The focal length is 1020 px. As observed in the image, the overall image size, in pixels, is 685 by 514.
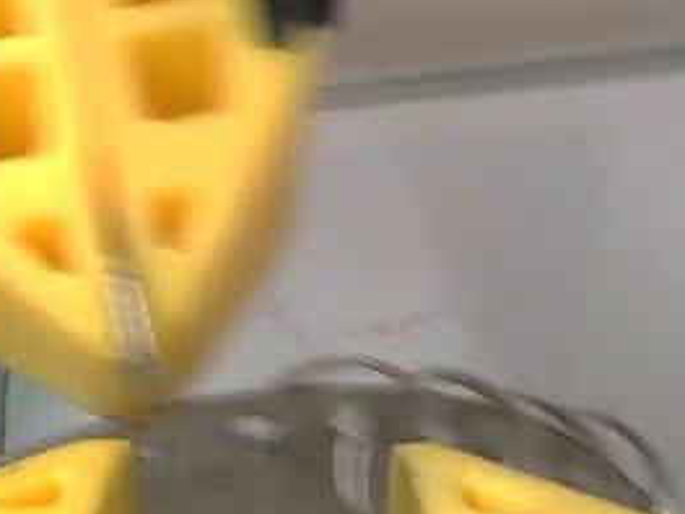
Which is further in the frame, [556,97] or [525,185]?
[556,97]

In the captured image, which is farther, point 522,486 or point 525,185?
point 525,185

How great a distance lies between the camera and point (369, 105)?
701 millimetres

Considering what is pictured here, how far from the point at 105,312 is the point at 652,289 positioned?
51.5 centimetres

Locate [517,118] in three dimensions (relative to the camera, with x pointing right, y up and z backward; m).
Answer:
(0.116, 0.094, -0.689)

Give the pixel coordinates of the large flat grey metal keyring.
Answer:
(250, 442)

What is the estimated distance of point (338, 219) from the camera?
608mm

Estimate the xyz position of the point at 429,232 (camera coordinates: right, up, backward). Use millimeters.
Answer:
(50, 16, -603)

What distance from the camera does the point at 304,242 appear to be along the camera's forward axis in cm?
59.2

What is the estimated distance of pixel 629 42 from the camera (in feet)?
2.758

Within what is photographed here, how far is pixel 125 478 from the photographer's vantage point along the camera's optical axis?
8.8cm

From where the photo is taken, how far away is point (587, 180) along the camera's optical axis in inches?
25.23

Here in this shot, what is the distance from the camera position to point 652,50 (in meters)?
0.822

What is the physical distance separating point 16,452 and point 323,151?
0.277 metres

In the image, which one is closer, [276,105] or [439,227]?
[276,105]

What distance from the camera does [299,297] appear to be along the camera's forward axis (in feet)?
1.839

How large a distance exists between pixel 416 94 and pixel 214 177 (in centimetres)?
62.8

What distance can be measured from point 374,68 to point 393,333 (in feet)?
1.046
